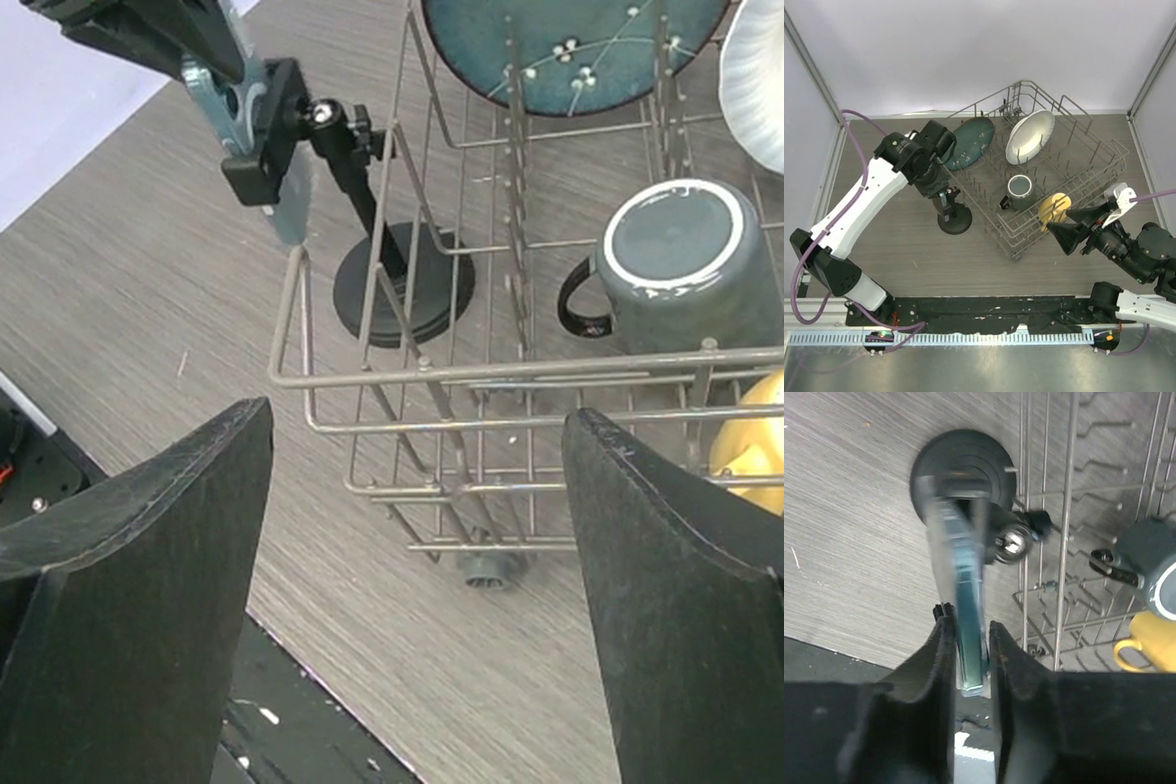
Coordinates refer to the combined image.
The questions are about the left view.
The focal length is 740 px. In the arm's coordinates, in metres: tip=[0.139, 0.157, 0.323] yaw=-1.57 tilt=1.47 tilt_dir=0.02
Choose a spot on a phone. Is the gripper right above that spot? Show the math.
Phone: at (253, 183)
Where the gripper would land: (571, 676)
Offset right in the picture ≈ -0.129 m
Offset up in the picture ≈ 0.225 m
Picture right, in the arm's axes = (cos(yaw), sin(yaw)) = (cos(-1.57), sin(-1.57)) = (0.001, -1.000)
Picture up, in the arm's axes = (-sin(yaw), cos(yaw)) = (1.000, 0.001)
Move = offset right × picture right + offset up × picture up = -0.129 × (0.001, -1.000) + 0.225 × (1.000, 0.001) = (0.225, 0.129) m
Target = tip + move = (0.139, 0.157) + (0.225, 0.129) = (0.364, 0.286) m
Length of the move = √(0.225² + 0.129²) = 0.259 m
Lined up (within 0.02 m)? 0.259 ≥ 0.02, so no
